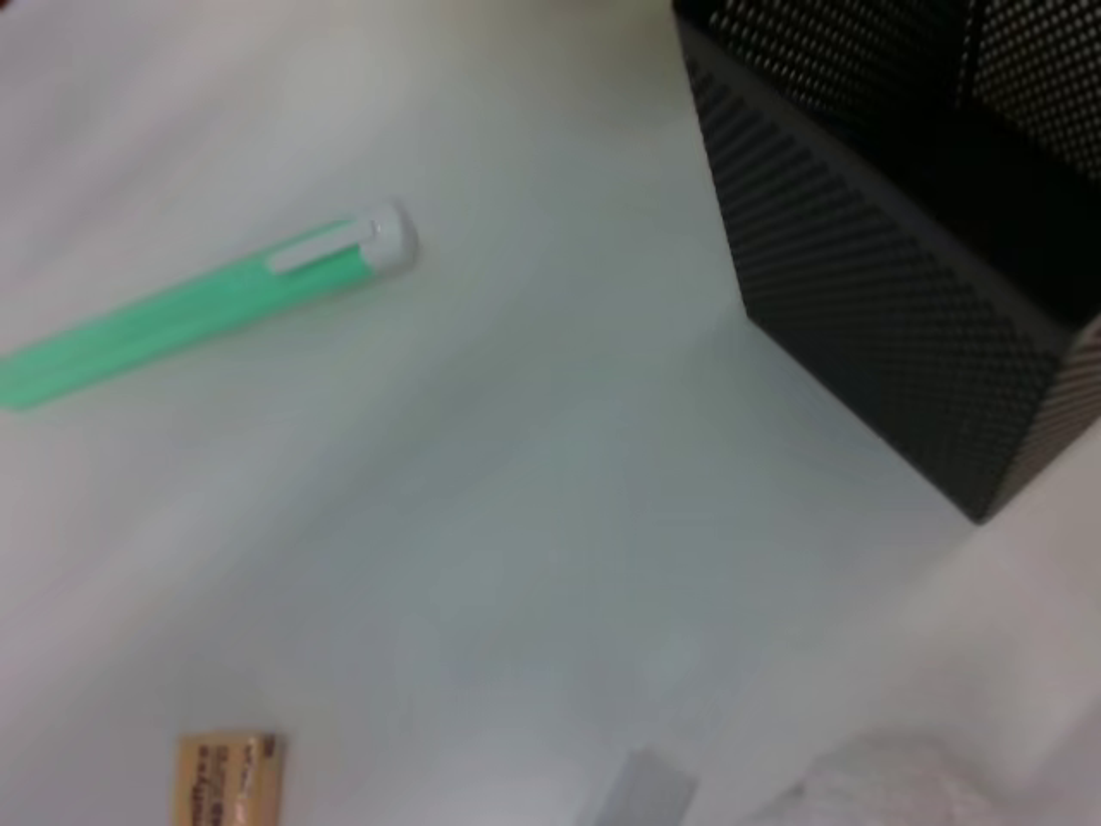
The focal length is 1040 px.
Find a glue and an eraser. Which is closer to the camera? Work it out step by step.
Glue: pixel (191, 312), depth: about 28.0 cm
Eraser: pixel (231, 776), depth: about 23.3 cm
Depths: 23.3 < 28.0
Answer: eraser
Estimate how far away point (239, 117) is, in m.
0.30
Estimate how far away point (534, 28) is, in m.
0.29
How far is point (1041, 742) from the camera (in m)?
0.21
